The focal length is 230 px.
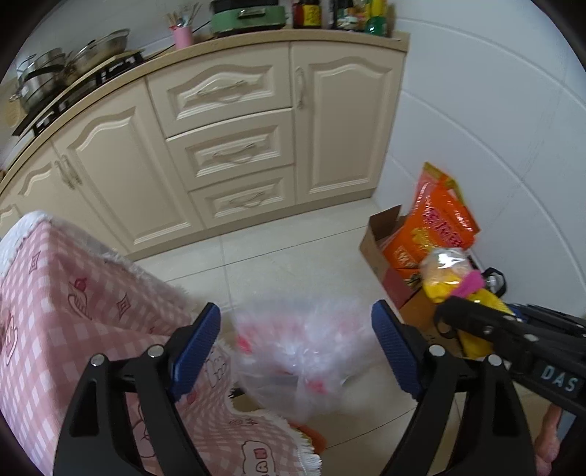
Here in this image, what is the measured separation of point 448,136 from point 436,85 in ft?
0.568

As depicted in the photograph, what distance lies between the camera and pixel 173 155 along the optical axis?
1.977ft

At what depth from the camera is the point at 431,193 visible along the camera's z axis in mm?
610

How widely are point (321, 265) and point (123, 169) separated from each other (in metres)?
0.830

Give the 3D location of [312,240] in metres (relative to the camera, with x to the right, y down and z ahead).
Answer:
(0.076, -0.022, 0.976)

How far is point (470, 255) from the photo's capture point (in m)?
0.572

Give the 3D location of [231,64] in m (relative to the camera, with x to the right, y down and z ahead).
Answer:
(-0.171, -0.484, 0.441)

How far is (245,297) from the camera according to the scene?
0.836m

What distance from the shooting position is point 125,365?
0.061m

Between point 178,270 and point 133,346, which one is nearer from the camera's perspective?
point 133,346

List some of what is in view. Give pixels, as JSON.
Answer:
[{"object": "blurred clear plastic bag", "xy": [300, 352]}]

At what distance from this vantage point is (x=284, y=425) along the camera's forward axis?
11.97 inches

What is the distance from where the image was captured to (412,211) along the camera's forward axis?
67.3 centimetres

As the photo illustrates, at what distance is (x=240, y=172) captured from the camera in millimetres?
753

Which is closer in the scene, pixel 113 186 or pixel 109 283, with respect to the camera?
pixel 109 283

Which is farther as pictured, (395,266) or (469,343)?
(395,266)

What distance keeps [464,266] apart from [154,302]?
0.362 m

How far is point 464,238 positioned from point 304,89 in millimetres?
664
